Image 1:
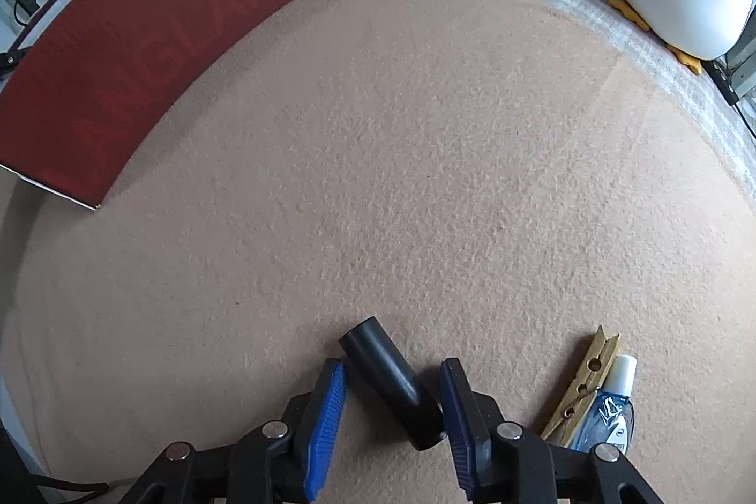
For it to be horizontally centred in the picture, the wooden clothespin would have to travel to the left.
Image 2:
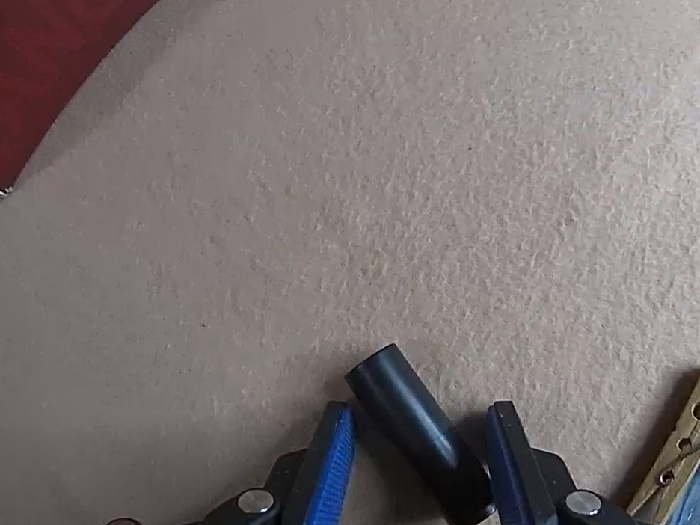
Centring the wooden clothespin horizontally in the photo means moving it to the left.
